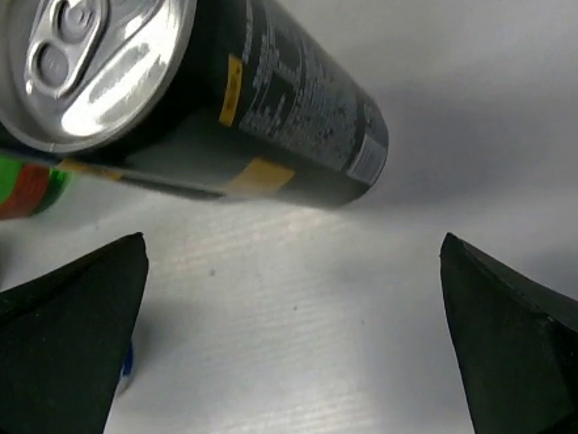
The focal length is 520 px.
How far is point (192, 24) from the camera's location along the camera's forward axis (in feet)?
0.295

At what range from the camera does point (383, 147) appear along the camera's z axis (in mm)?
211

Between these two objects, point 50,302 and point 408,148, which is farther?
point 408,148

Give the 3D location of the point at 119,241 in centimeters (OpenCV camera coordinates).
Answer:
(-4.5, 0.6, 13.9)

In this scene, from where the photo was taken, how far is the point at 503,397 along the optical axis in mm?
101

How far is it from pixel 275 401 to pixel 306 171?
0.125 meters

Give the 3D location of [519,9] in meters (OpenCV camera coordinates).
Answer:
(0.096, -0.086, 0.204)

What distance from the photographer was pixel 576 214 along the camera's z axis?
19.3 cm

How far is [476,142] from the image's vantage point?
8.20 inches

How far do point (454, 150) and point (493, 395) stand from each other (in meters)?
0.126

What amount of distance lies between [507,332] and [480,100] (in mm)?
137

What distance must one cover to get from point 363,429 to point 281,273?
7.5cm

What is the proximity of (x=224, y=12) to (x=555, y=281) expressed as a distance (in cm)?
16.4

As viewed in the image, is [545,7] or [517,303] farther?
[545,7]

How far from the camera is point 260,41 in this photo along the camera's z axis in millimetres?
110

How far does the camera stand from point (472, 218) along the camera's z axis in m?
0.208

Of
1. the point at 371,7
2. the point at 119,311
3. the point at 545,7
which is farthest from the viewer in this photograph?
the point at 371,7

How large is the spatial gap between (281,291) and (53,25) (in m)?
0.159

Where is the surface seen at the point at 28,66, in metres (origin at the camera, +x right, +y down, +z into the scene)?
(-0.054, -0.031, 0.106)

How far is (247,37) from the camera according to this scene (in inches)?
4.10

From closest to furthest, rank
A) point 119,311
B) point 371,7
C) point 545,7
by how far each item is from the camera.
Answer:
point 119,311, point 545,7, point 371,7

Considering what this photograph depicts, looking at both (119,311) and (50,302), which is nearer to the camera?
(50,302)

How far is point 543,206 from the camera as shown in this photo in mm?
198
